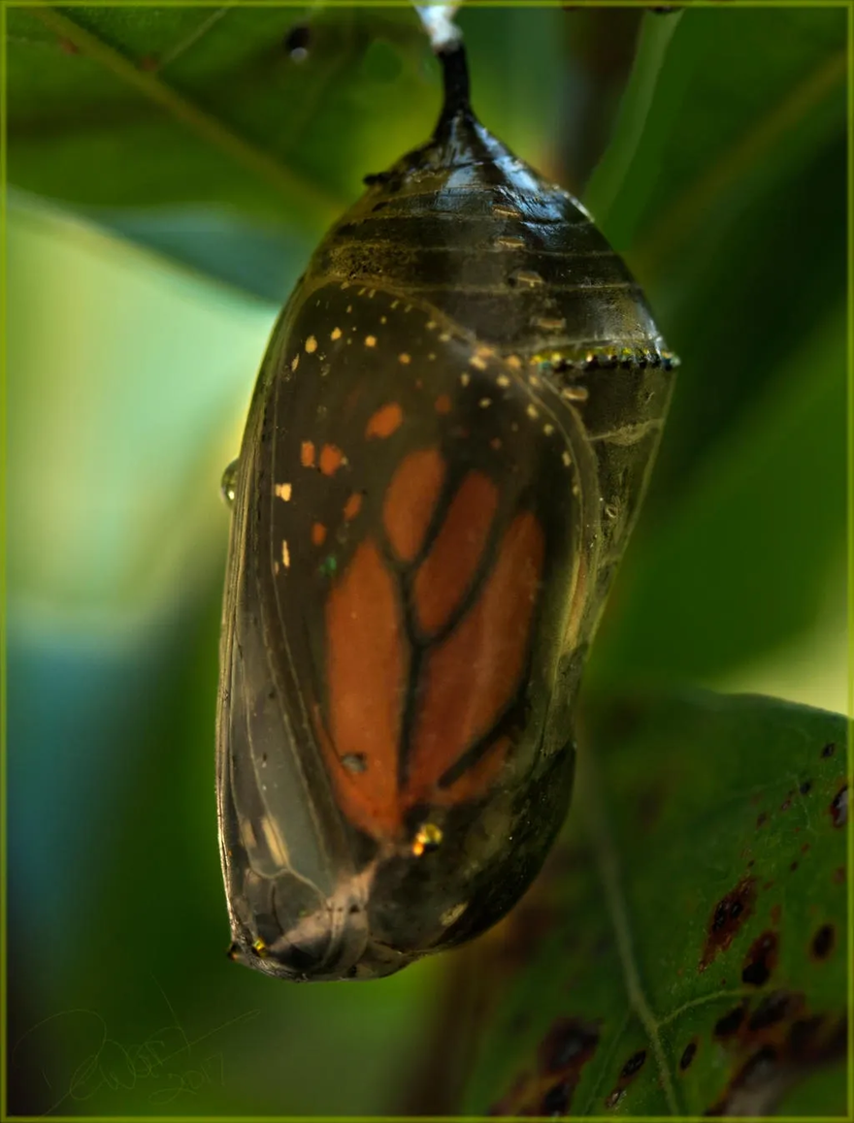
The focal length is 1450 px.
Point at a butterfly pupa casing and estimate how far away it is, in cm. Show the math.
Position in the image: (426, 554)
Edges: (339, 978), (460, 48)
Size in pixels = √((460 − 339)² + (978 − 48)²) = 938 px
True size ≈ 2.8 cm
Distance = focal length × true size ÷ size in pixels = 1450 × 2.8 ÷ 938 = 4.3 cm
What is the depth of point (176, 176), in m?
0.05
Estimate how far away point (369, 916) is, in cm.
4.4
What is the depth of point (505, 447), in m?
0.04
